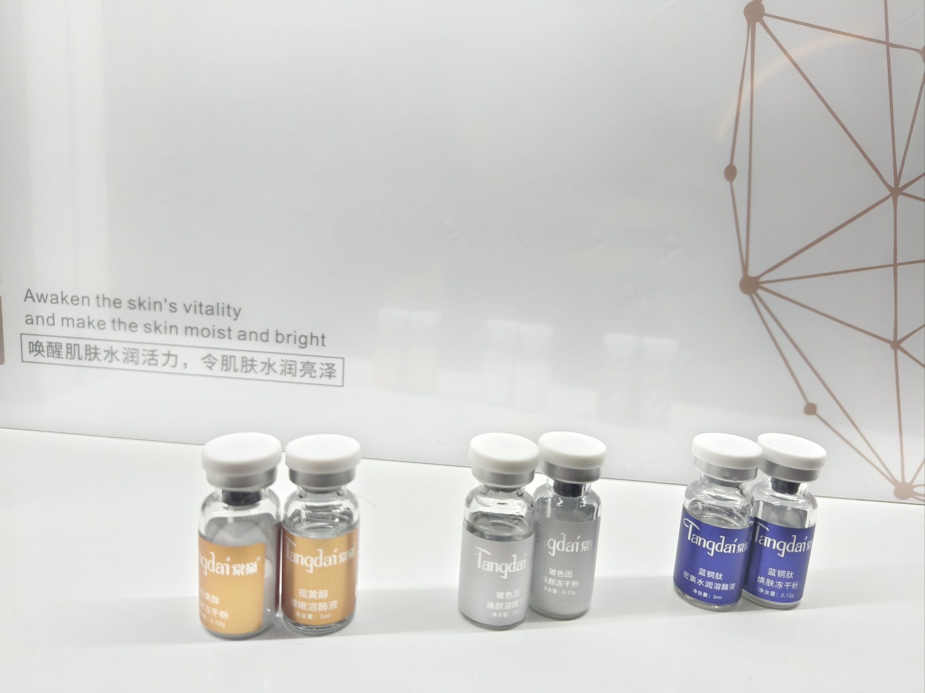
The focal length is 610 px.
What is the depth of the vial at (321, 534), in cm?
13.6
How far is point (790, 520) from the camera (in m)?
0.148
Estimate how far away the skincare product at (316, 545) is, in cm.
13.6
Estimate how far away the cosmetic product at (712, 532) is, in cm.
15.5
